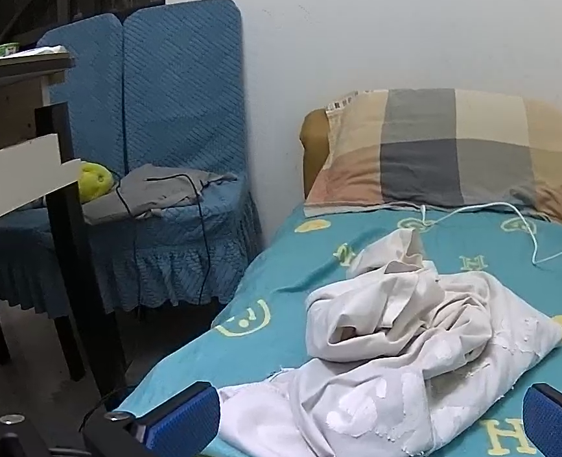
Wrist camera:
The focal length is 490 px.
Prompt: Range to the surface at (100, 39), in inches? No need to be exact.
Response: 51 inches

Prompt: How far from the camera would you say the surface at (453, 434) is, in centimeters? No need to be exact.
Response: 34 centimeters

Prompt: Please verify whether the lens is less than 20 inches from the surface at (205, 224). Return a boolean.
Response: false

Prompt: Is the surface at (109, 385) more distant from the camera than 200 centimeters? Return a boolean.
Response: false

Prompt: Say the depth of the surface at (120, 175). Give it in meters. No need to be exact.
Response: 1.35 meters

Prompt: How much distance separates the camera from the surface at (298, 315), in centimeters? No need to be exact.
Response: 59 centimeters

